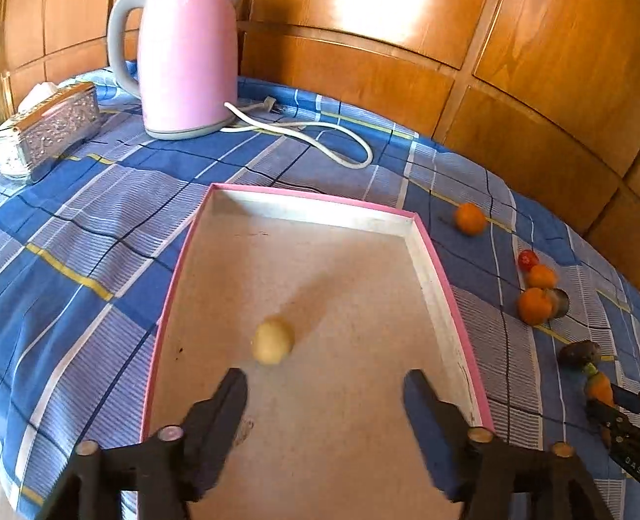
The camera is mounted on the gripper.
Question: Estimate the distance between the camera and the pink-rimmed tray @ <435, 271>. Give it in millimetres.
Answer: It's roughly 227mm from the lens.

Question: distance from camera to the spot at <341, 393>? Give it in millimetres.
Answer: Around 167mm.

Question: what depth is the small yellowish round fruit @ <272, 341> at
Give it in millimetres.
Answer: Depth: 161mm.

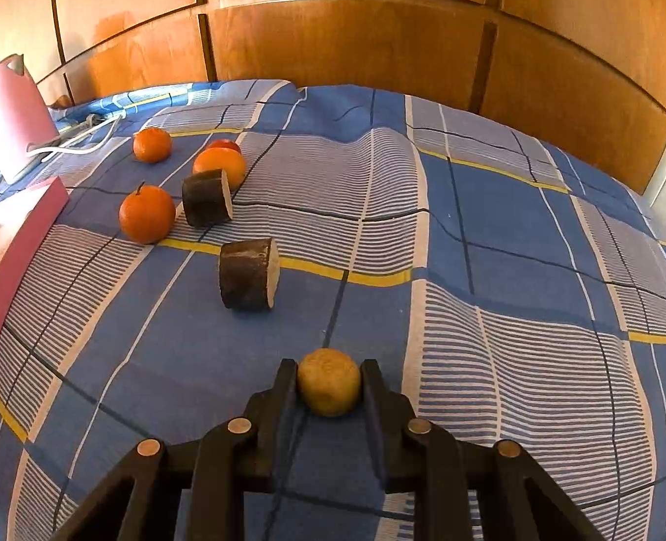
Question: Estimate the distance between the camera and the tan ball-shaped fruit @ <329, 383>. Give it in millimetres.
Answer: It's roughly 102mm from the lens.

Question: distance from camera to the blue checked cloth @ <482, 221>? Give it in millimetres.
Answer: Around 192mm.

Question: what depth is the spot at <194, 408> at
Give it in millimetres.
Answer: Depth: 106mm.

